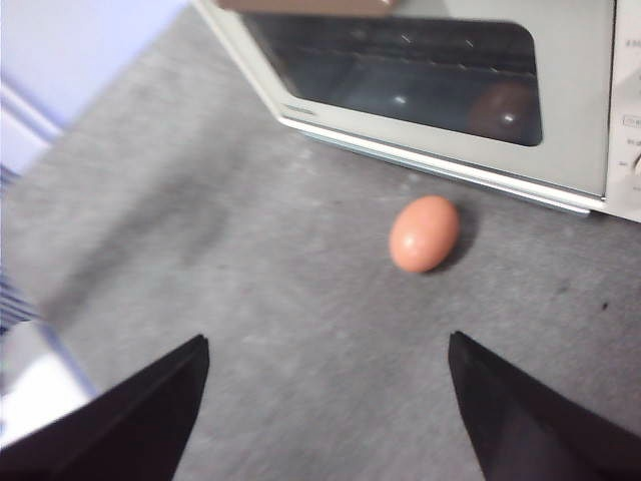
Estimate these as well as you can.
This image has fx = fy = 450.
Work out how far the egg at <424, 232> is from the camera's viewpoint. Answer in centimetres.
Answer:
31.1
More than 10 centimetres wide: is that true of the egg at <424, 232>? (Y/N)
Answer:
N.
